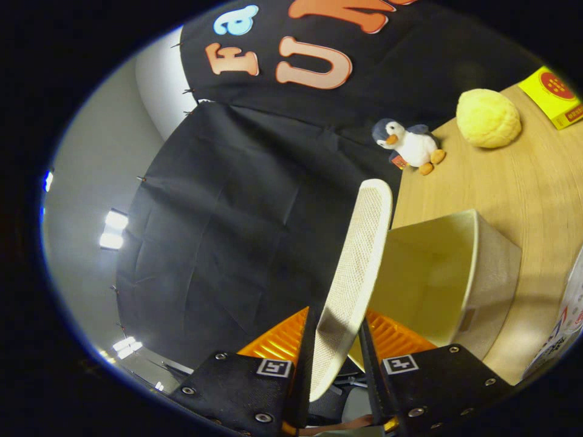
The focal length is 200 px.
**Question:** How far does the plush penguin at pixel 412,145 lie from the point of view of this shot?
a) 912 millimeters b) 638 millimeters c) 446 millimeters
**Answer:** c)

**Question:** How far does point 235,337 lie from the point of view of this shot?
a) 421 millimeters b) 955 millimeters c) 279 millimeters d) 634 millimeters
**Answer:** d)

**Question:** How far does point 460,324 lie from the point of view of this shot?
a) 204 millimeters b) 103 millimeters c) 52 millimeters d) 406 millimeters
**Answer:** b)

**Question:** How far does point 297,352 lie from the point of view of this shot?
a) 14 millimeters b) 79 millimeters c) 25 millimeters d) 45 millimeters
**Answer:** b)

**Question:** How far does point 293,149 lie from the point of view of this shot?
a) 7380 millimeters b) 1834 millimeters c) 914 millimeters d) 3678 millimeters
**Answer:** c)

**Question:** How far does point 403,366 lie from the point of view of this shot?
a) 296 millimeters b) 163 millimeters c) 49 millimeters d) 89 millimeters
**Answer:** c)

